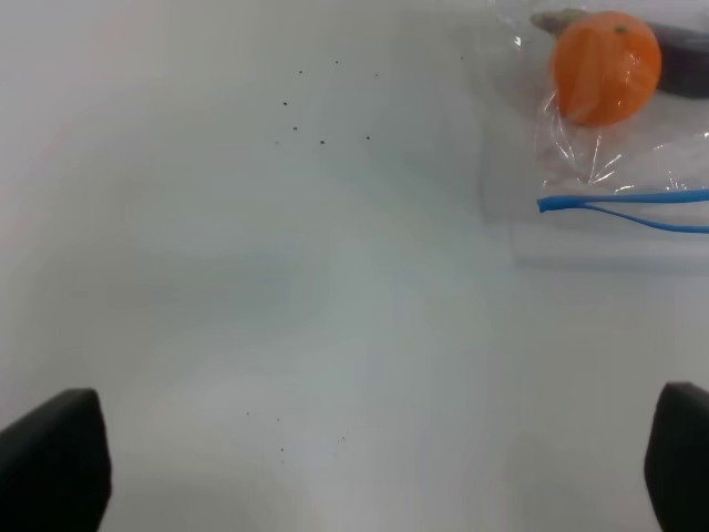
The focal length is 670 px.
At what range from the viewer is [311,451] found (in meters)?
0.360

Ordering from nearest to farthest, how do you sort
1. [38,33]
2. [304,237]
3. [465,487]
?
1. [465,487]
2. [304,237]
3. [38,33]

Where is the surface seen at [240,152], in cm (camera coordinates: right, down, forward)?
(-7.9, -7.7, 47.1)

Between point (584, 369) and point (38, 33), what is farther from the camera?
point (38, 33)

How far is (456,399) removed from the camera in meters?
0.376

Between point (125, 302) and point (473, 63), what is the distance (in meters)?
0.310

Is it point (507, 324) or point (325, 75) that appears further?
point (325, 75)

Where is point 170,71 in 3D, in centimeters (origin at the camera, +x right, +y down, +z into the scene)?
(-13.9, -14.4, 51.2)

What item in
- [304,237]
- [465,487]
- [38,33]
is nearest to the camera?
[465,487]

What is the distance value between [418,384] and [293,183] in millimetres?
164

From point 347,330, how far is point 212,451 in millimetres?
101

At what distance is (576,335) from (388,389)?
116mm

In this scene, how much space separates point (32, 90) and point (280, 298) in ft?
0.851

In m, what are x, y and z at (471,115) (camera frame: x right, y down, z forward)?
(0.085, -0.106, 0.491)

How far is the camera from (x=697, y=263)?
0.425 metres

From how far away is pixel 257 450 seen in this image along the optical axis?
14.17 inches

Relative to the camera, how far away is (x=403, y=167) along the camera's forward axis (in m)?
0.465

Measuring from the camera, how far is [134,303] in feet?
1.336

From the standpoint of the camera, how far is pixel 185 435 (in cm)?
36.5

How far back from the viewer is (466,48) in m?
0.528

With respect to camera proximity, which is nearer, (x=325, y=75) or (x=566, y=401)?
(x=566, y=401)

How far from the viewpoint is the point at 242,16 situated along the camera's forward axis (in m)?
0.546

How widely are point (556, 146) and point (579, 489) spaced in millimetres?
235
